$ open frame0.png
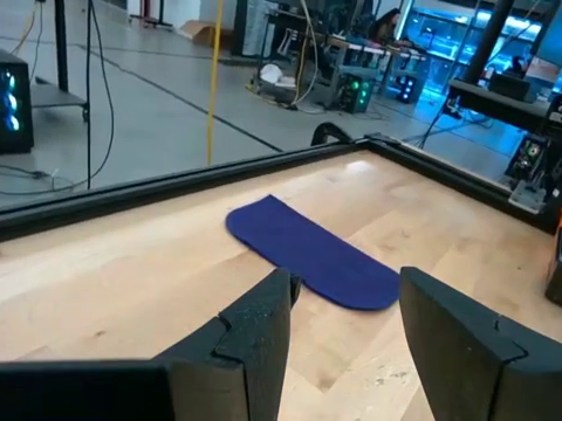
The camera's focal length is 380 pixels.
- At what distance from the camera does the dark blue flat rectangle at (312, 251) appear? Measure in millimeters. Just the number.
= 383
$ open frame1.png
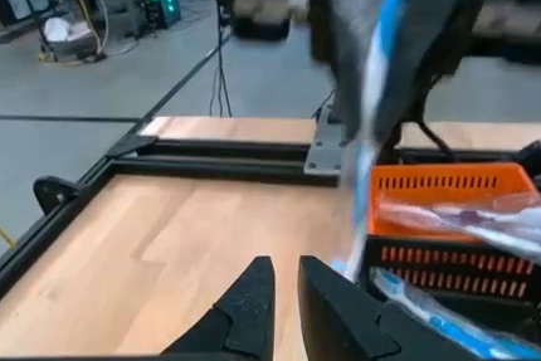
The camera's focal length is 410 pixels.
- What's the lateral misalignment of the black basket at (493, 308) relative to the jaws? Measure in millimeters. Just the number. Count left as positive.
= -195
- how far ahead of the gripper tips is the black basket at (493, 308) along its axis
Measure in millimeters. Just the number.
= 186
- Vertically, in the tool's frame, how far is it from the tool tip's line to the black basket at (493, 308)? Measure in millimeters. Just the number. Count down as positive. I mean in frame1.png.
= +143
